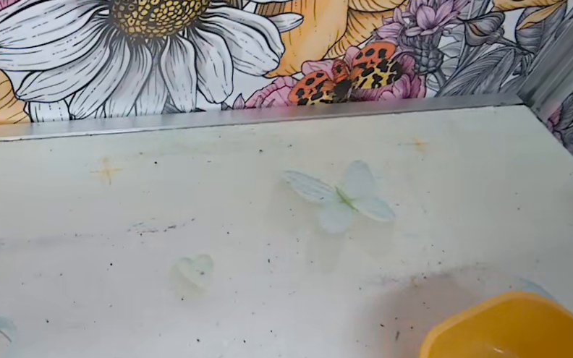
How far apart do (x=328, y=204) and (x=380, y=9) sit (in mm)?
221

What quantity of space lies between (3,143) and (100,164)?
0.104m

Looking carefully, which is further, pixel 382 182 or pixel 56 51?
pixel 382 182

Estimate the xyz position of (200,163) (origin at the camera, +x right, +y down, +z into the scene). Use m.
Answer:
(-0.097, -0.016, 0.522)

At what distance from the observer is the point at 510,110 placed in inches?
29.51

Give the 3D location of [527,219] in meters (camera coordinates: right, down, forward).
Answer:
(0.251, 0.041, 0.614)

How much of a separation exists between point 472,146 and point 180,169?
1.221 ft

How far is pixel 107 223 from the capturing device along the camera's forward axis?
1.435 ft

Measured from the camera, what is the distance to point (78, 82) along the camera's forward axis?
49.6 cm

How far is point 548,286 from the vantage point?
0.557 meters

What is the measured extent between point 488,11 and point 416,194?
0.797 feet

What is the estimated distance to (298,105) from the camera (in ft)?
2.152

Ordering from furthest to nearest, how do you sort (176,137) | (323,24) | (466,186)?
(466,186) > (323,24) > (176,137)

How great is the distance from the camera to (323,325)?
0.445m

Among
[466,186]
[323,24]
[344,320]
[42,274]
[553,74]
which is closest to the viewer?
[42,274]

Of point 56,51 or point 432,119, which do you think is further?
point 432,119

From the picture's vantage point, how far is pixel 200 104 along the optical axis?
1.937 feet

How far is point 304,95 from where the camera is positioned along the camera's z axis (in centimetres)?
65.1

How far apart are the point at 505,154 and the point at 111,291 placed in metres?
0.509

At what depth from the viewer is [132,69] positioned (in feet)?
1.689

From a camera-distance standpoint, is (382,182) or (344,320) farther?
(382,182)

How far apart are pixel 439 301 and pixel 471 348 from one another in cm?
4.7

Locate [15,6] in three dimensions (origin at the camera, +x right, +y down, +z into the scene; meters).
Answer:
(-0.253, -0.152, 0.411)
